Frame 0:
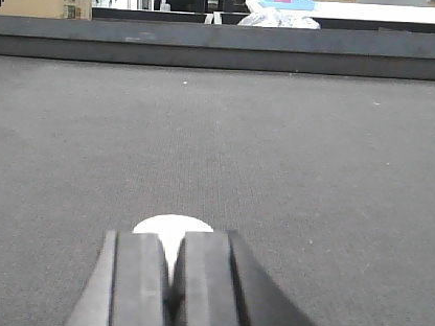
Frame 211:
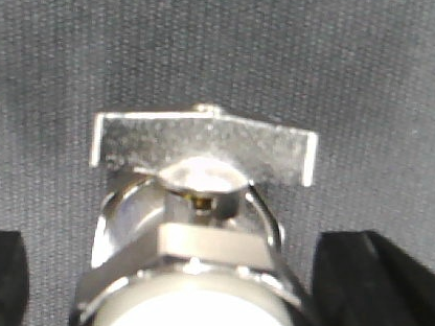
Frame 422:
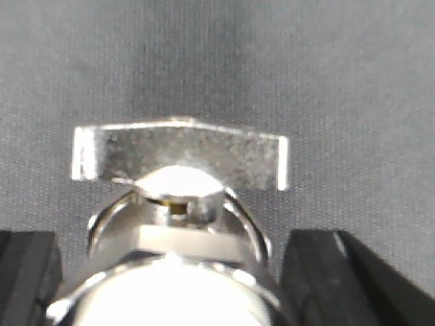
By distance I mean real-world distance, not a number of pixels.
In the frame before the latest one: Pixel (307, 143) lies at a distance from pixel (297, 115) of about 2.3 inches.
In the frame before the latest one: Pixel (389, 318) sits 3.4 inches from the camera.
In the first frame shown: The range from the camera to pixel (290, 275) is 14.9 inches.
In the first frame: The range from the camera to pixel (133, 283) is 3.8 inches.
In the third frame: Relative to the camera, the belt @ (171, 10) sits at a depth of 9.6 inches.
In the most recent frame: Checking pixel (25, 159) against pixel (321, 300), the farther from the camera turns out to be pixel (25, 159).
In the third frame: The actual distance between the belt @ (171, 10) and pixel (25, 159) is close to 3.8 inches.
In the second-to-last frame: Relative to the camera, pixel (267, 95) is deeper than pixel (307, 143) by 2.1 inches.
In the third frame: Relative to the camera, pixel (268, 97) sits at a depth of 9.8 inches.
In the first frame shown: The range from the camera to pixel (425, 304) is 14.5 inches.
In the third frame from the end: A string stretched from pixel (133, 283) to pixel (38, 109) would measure 24.6 inches.
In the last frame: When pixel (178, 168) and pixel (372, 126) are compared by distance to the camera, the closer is pixel (178, 168).
